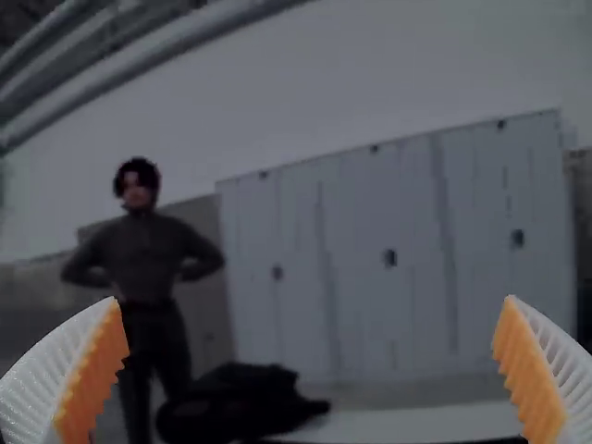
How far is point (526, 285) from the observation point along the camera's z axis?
8.676 feet

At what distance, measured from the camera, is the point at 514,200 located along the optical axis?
2.62m

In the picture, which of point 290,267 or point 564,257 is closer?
point 564,257

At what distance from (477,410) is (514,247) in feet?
5.38

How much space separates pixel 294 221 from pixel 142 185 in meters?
1.22

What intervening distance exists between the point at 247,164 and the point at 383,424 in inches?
100.08

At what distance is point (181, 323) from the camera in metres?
2.48

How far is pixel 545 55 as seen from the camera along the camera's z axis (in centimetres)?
265.4

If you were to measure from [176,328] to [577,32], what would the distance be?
9.612 ft

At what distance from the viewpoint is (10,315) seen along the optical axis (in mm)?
3787

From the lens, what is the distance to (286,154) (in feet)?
11.26

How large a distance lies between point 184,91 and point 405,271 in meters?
2.11

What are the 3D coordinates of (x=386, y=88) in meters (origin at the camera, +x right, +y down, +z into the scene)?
(0.530, -0.910, 3.113)

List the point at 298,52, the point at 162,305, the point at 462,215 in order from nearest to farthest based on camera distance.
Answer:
the point at 162,305
the point at 462,215
the point at 298,52

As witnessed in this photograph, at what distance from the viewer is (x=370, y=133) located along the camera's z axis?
3.19m

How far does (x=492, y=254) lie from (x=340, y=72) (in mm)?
1516

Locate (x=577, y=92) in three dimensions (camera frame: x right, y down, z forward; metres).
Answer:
(1.696, -0.861, 2.604)

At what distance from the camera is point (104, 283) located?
2.33 metres

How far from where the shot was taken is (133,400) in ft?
7.69

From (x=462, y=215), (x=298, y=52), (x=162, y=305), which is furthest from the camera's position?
(x=298, y=52)

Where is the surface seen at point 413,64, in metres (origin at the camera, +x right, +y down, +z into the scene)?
(0.702, -1.056, 3.017)

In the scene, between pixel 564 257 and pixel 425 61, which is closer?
pixel 564 257

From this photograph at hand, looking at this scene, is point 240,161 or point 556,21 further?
point 240,161
